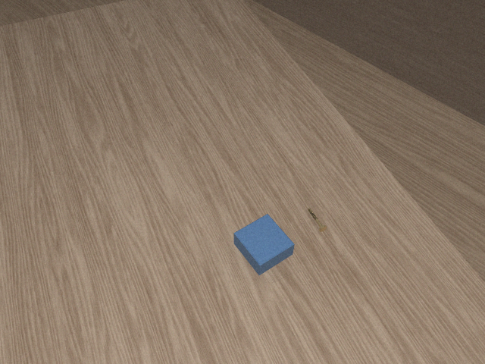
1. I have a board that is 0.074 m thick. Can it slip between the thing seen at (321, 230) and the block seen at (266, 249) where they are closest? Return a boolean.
False
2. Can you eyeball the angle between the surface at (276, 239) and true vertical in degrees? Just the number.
90
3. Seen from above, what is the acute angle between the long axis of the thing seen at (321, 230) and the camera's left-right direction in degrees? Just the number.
64
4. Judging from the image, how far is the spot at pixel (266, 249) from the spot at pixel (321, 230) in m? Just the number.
0.060
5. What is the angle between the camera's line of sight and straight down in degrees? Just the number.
39
